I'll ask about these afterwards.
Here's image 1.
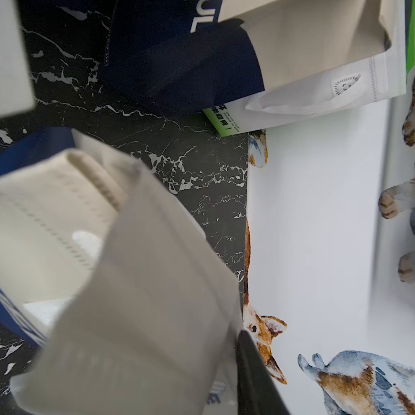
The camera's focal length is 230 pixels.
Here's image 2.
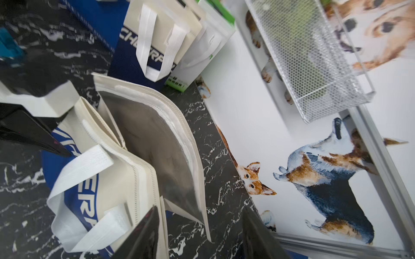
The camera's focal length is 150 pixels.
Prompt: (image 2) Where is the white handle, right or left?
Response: left

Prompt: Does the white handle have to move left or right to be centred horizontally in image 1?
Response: left

